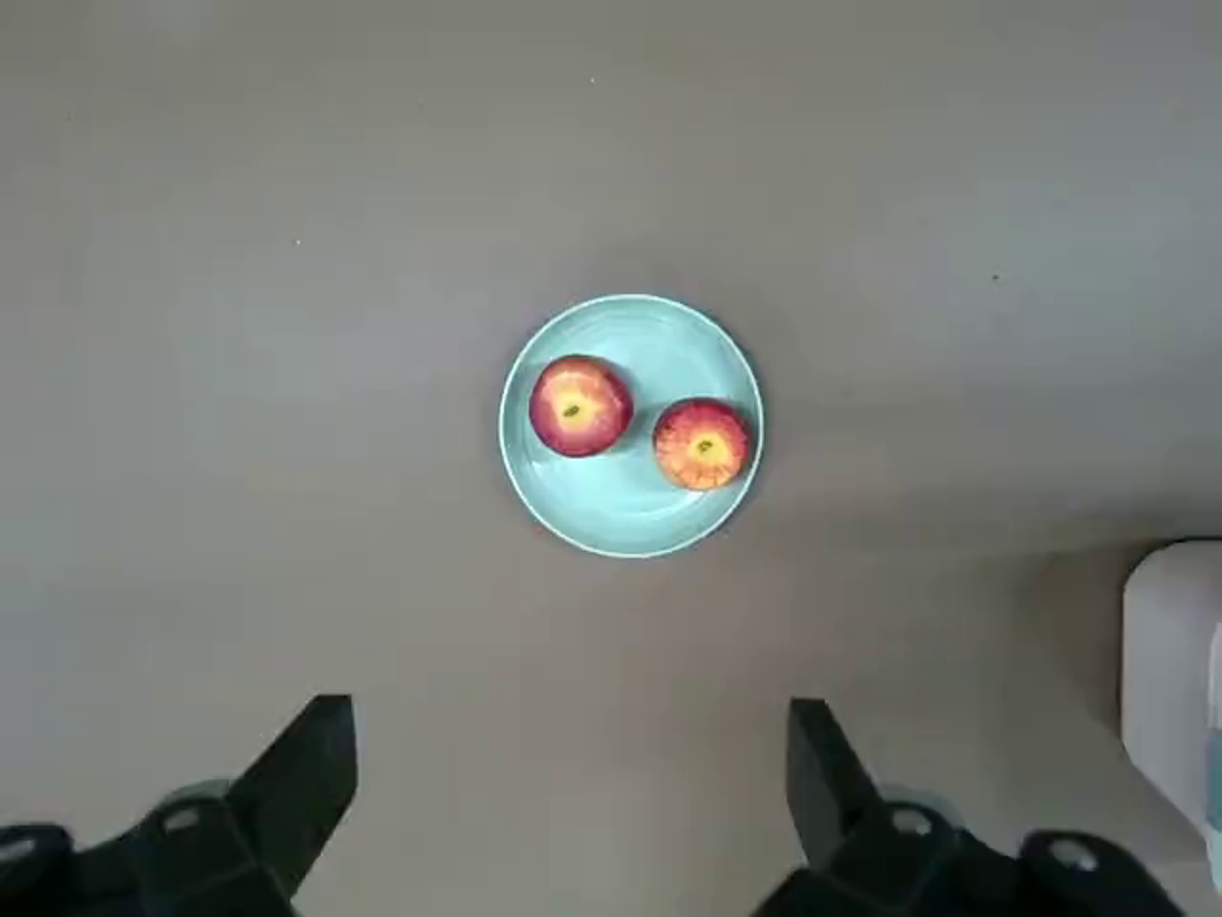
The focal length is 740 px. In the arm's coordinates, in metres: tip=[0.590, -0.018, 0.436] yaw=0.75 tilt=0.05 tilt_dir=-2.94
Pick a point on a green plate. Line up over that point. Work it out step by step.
Green plate: at (632, 528)
Going straight down, the gripper lands at: (634, 477)
Offset right in the image ≈ -0.001 m
Offset up in the image ≈ -0.040 m
Image right, in the arm's axes = (cos(yaw), sin(yaw)) = (cos(0.75), sin(0.75)) = (0.732, 0.682)
Image up, in the arm's axes = (-sin(yaw), cos(yaw)) = (-0.682, 0.732)
Move = offset right × image right + offset up × image up = -0.001 × (0.732, 0.682) + (-0.040) × (-0.682, 0.732) = (0.027, -0.030) m
New position = tip + move = (0.590, -0.018) + (0.027, -0.030) = (0.617, -0.048) m
Distance to move = √(0.027² + (-0.030)²) = 0.040 m
Already lined up (within 0.02 m)? 0.040 ≥ 0.02, so no
